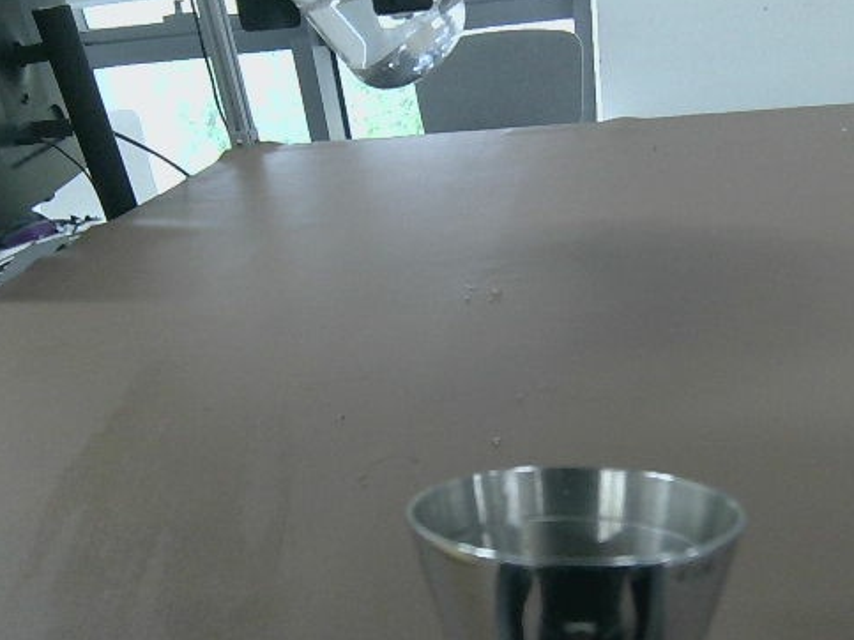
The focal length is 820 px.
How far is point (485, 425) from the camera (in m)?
0.503
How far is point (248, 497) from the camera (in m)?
0.461
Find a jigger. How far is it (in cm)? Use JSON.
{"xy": [577, 579], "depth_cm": 10.1}
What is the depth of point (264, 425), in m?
0.535
